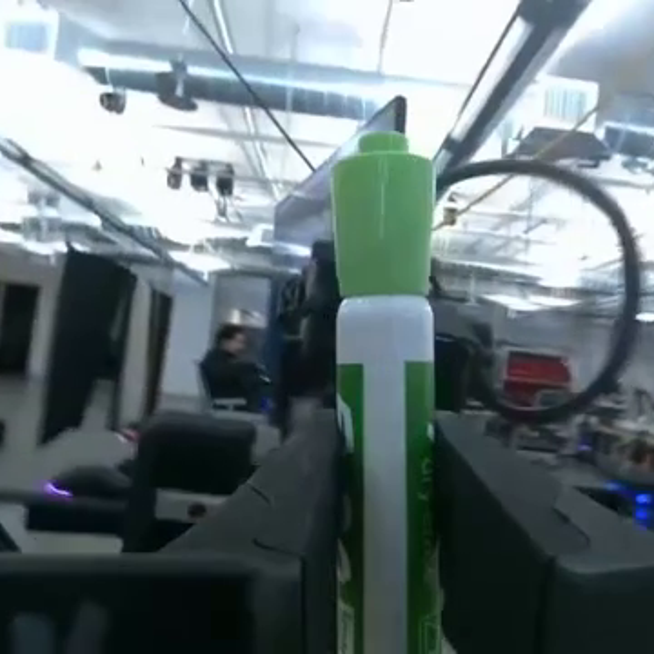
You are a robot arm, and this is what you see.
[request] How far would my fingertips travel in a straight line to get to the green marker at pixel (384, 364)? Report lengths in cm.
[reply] About 1.9 centimeters
